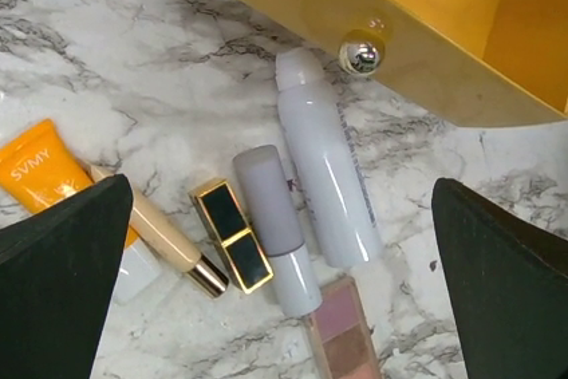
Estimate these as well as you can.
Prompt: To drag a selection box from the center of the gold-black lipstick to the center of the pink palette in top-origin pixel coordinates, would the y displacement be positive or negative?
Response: positive

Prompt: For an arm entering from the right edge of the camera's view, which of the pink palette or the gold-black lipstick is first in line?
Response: the pink palette

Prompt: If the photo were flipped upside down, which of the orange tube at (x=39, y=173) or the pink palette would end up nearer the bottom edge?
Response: the orange tube

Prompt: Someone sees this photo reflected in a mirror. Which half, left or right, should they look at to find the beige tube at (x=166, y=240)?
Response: right

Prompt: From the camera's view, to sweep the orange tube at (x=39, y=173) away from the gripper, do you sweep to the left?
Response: yes

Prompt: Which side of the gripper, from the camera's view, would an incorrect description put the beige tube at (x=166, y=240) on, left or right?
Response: right

